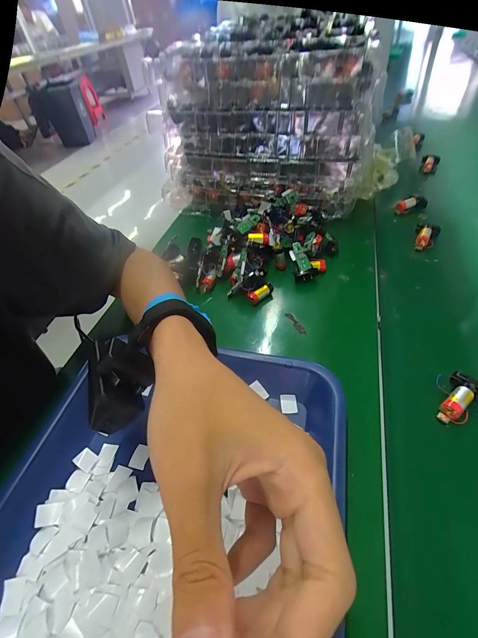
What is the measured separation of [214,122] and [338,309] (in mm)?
321

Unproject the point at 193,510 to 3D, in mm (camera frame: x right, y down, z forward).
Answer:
(-17, 69, 112)

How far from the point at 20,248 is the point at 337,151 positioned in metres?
0.402

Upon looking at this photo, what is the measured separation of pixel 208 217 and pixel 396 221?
336mm

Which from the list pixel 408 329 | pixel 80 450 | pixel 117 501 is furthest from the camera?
pixel 408 329

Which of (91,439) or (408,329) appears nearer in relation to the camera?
(91,439)

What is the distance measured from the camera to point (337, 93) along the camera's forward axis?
40.5 centimetres

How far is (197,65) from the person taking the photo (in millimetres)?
424

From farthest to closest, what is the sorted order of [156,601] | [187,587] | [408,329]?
1. [408,329]
2. [156,601]
3. [187,587]

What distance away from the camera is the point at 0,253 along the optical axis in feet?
0.747

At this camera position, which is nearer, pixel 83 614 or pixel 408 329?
pixel 83 614

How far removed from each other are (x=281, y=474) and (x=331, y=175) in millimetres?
451

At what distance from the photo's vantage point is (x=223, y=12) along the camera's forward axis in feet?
3.574

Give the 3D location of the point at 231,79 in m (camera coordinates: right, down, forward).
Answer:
(-0.010, -0.332, 0.429)

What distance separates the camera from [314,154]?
17.69 inches

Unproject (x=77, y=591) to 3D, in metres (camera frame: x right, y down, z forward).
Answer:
(-0.110, 0.186, 0.211)

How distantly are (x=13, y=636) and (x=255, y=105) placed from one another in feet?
1.887

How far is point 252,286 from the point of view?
0.406 m

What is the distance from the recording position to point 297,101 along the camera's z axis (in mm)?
397

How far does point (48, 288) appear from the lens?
10.59 inches

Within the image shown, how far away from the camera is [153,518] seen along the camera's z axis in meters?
0.236

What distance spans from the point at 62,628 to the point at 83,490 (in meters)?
0.082

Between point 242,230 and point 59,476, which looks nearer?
point 59,476
